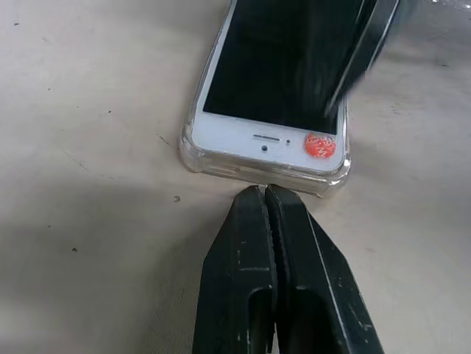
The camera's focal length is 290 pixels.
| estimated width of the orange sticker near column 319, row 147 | 0.4 inches |
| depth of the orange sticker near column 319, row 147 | 4.1 inches |
